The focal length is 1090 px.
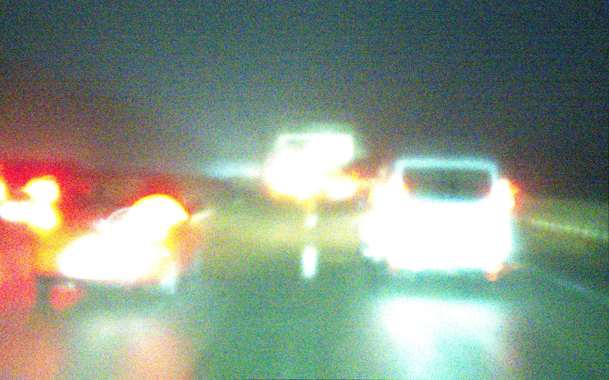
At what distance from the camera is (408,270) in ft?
43.3

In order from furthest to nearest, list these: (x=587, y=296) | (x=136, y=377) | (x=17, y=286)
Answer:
(x=587, y=296) → (x=17, y=286) → (x=136, y=377)

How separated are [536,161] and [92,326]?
5.78 m

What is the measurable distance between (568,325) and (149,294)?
4.43 metres

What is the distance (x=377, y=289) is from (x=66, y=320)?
4.13 m

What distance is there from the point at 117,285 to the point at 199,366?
2.19m

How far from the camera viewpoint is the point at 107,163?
35.6ft

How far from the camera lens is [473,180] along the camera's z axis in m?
13.4

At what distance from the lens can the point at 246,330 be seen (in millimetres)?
10460

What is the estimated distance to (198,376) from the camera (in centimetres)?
823

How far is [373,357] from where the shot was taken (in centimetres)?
932

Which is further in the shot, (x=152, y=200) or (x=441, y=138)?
(x=441, y=138)

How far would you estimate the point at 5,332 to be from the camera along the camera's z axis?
10264mm

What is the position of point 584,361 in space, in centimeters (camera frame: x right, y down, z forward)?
(240, 148, 925)

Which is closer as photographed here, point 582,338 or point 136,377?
point 136,377

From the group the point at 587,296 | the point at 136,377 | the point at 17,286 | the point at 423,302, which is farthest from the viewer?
the point at 587,296

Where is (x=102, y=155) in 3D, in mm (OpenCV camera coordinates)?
(-1962, -300, 10662)

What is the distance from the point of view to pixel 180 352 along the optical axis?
9.21 meters

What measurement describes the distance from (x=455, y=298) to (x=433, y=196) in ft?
4.19

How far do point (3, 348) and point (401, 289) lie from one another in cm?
515

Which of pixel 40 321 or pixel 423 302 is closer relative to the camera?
pixel 40 321

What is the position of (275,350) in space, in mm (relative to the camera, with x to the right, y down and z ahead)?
(-239, 1434, 9516)

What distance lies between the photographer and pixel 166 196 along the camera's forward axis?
1072cm
